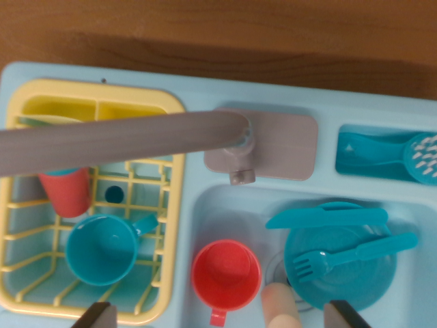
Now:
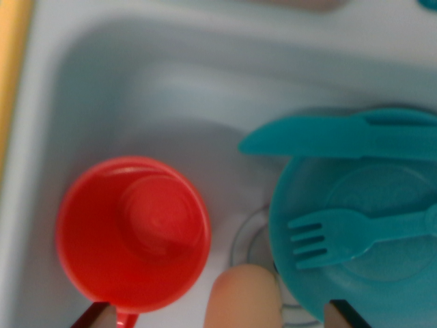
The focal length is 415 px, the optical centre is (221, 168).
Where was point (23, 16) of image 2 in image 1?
[180, 192]
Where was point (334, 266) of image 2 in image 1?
[317, 278]
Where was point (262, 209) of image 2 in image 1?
[278, 254]
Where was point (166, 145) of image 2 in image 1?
[227, 227]
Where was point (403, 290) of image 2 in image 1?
[350, 287]
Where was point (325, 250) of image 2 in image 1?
[312, 271]
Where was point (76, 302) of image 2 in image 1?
[193, 311]
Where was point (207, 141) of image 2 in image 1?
[248, 222]
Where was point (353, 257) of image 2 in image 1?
[325, 273]
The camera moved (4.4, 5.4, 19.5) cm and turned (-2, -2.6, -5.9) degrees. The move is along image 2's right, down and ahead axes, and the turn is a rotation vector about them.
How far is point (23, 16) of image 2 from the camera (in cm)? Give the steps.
Match in image 1: (180, 192)
Lens distortion: small
Without the rotation = (180, 192) rotated by (2, 2.6, 5.9) degrees = (197, 174)
Shift in x = 197 − 23 = 174 px
Pixels from centre = 197 − 221 = -24 px
Depth = (focal length × move right − pixels from centre × move ahead) ÷ shift = (415 × 4.4 − (-24) × 19.5) ÷ 174 = (1826 − (-468)) ÷ 174 = 2294 ÷ 174 = 13.2 cm
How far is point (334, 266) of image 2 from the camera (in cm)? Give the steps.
Match in image 1: (317, 278)
Lens distortion: small
Without the rotation = (317, 278) rotated by (2, 2.6, 5.9) degrees = (325, 274)
Shift in x = 325 − 334 = -9 px, too small to triangulate
Depth ≈ 18.4 cm
